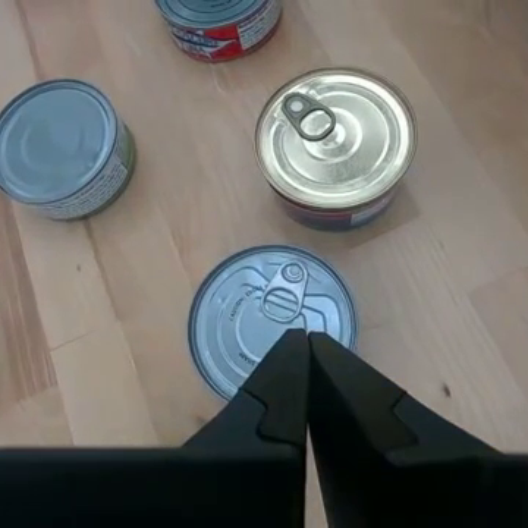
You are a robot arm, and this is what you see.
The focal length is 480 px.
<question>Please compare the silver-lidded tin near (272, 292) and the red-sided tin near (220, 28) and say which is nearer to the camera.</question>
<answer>silver-lidded tin</answer>
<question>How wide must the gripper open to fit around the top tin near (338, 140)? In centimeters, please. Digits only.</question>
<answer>8.4</answer>
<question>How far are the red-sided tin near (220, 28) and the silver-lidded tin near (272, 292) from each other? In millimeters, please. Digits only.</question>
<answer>177</answer>
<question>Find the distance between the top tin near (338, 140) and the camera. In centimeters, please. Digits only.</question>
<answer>25.3</answer>
